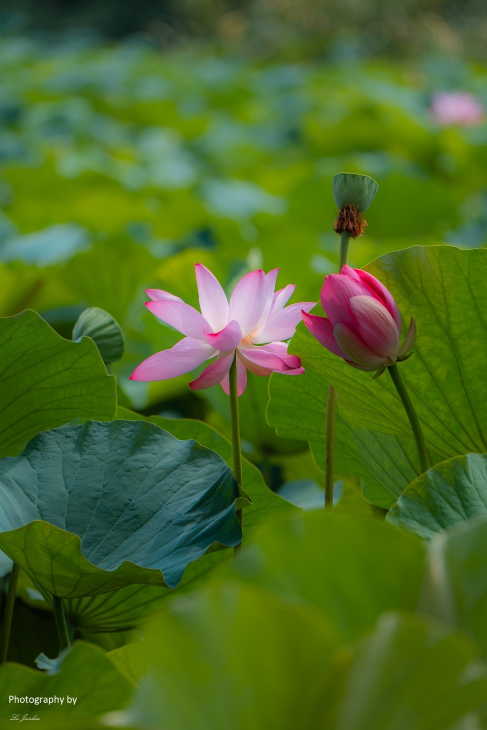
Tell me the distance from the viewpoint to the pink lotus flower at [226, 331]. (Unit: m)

1.250 meters from the camera.

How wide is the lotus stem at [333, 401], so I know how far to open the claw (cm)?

I'd say 1.0 centimeters.

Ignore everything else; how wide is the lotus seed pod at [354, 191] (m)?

Probably around 0.048 meters.

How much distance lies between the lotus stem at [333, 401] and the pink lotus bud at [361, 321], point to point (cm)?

17.2 centimeters

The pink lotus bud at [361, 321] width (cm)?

Just about 8.9 centimeters.

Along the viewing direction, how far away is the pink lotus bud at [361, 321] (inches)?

I'd say 46.4 inches.

